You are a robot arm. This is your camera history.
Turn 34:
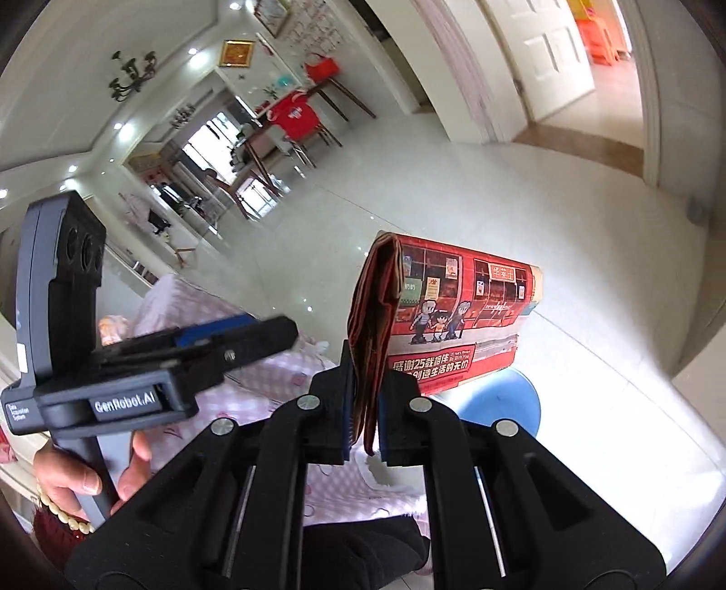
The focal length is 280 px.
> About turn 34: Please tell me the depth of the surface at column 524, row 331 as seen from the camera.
~0.73 meters
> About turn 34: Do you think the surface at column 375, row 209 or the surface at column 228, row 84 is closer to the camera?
The surface at column 375, row 209
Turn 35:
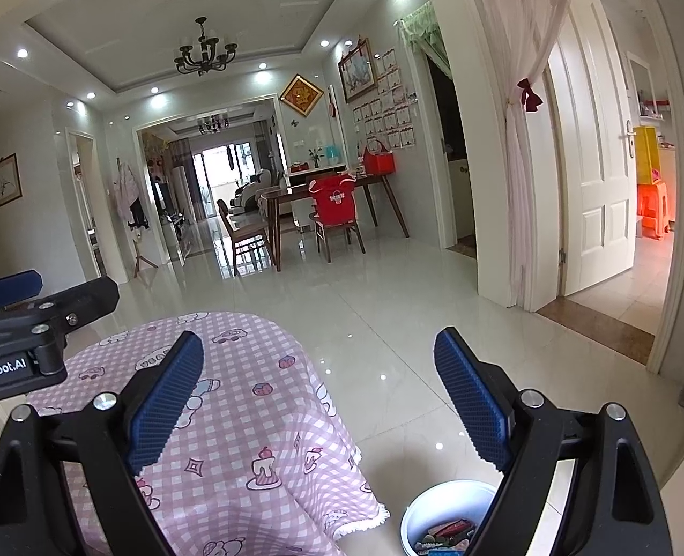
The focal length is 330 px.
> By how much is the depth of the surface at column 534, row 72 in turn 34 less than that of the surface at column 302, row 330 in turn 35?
1.01 meters
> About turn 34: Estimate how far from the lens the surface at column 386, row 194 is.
~1.60 meters
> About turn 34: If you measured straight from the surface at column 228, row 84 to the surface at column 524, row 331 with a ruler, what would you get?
~4.74 meters
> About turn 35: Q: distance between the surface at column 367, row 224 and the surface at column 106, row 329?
~3.23 meters
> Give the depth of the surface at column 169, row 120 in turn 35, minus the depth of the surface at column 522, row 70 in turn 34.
2.84 meters
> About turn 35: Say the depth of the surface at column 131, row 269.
~3.94 meters
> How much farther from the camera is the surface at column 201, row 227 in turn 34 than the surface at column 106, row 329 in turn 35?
1.81 meters
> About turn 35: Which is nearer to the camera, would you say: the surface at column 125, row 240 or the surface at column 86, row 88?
The surface at column 86, row 88
